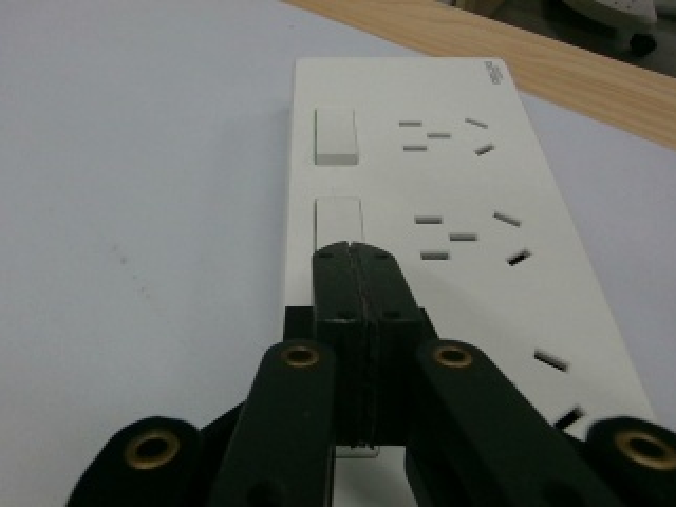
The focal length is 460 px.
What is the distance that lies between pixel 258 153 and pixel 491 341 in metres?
0.119

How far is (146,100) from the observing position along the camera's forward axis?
20.6 centimetres

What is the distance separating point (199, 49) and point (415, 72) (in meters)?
0.119

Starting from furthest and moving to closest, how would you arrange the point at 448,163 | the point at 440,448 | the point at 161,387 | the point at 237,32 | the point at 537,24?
the point at 537,24 → the point at 237,32 → the point at 448,163 → the point at 161,387 → the point at 440,448

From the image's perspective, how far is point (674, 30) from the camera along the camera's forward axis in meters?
1.491

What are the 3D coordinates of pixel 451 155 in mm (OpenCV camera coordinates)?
(37, -32, 152)

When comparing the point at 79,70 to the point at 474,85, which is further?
the point at 79,70

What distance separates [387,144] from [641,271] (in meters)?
0.095

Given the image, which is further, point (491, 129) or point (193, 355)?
point (491, 129)

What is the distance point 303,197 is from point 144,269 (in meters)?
0.060

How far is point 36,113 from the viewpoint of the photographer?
0.649ft

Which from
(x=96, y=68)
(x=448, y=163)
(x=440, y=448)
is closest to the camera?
(x=440, y=448)

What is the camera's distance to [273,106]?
205 millimetres

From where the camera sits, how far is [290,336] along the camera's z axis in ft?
0.281

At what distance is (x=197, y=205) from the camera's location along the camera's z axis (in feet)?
0.555

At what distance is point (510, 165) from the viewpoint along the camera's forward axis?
0.493 ft

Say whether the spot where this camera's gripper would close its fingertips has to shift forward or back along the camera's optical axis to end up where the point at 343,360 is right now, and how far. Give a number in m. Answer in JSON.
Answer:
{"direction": "back", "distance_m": 0.034}

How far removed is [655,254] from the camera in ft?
0.540

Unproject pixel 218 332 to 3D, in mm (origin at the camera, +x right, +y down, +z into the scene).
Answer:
(-37, 24, 139)

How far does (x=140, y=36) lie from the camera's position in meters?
0.237

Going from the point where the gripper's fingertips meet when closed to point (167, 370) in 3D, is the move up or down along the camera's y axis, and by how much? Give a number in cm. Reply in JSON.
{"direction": "down", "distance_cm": 2.6}

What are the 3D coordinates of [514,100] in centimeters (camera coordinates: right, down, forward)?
(6.4, -5.6, 17.1)

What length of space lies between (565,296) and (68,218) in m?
0.165

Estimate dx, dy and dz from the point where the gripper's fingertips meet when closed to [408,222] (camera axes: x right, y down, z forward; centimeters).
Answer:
(1.9, -1.7, 2.2)

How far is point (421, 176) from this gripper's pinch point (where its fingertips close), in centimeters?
5.3

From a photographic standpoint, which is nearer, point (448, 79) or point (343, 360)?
point (343, 360)
